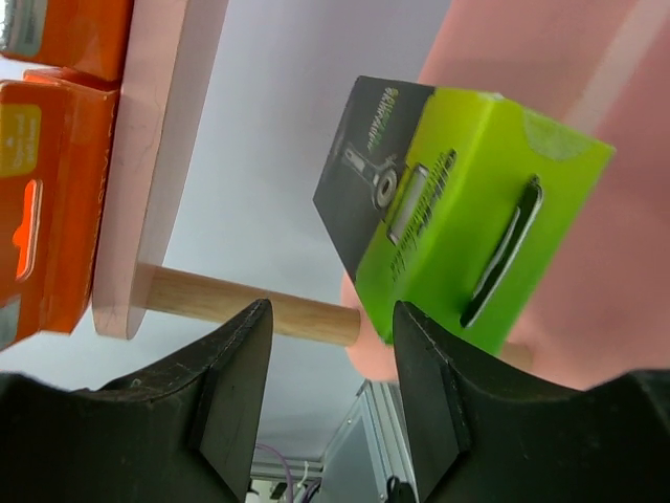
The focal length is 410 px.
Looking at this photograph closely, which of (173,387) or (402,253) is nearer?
(173,387)

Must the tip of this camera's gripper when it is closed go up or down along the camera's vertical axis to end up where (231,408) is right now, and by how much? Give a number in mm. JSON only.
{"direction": "down", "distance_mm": 18}

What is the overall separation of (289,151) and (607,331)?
0.347 metres

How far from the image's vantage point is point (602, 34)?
0.538 ft

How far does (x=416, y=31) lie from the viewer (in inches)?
16.46

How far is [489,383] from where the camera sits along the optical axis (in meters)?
0.072

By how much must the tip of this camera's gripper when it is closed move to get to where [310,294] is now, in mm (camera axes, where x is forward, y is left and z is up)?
(432, 29, -44)

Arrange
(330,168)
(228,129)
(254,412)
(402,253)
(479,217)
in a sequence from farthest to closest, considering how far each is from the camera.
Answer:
(228,129), (330,168), (402,253), (479,217), (254,412)

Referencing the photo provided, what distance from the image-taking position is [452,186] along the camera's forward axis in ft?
0.467

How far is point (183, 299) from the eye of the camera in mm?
276

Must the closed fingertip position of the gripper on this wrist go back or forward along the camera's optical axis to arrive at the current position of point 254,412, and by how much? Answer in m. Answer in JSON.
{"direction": "back", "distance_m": 0.029}

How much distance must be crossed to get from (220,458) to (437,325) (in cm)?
6.3

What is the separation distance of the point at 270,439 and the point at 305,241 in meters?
0.425

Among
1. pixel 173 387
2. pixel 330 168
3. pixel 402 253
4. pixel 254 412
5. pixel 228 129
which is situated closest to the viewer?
pixel 173 387

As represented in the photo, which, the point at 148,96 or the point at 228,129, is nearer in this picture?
the point at 148,96

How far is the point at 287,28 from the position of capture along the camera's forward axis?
0.402 meters

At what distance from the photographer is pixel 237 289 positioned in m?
0.292

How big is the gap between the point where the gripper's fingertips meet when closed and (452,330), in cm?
5.2

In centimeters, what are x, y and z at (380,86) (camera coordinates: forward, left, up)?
(23.6, -2.7, 9.4)

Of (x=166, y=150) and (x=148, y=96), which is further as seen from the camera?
(x=166, y=150)

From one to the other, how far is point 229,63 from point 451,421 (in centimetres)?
42.3

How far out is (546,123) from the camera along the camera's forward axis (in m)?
0.135

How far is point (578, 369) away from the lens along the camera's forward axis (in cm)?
31.7

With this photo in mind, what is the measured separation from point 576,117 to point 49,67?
20.0cm

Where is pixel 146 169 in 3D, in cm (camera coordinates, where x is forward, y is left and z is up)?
(15.6, 7.1, 3.1)

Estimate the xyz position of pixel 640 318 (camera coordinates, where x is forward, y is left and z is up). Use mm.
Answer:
(283, -213, -47)

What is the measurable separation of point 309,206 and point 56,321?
1.195ft
